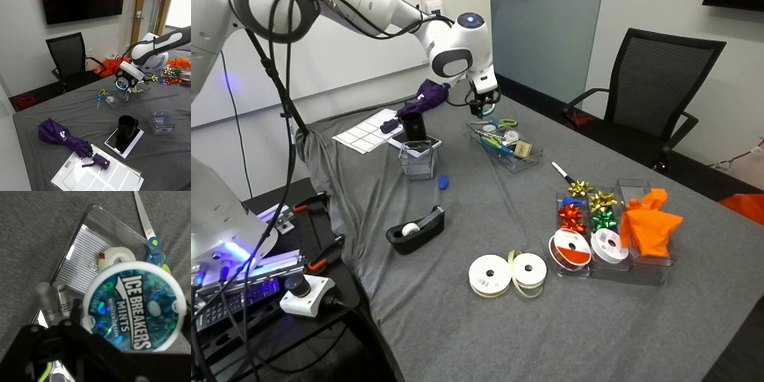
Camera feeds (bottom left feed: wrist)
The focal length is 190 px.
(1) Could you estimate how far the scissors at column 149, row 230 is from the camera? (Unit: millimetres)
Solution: ~314 millimetres
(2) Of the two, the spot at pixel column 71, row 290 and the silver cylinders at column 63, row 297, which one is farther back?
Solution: the spot at pixel column 71, row 290
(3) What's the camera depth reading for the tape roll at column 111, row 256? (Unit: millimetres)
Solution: ~269 millimetres
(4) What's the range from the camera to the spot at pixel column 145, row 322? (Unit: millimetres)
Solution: ~145 millimetres
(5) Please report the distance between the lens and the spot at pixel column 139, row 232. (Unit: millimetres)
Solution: ~313 millimetres
